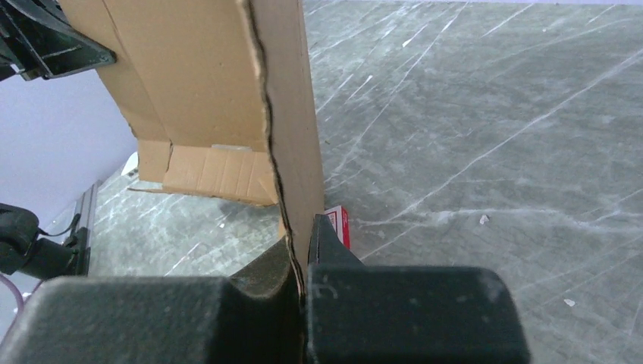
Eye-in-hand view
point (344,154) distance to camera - 15.4 inches
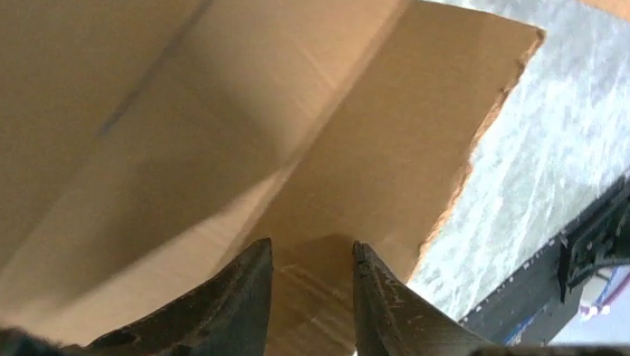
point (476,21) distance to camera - 7.1 inches
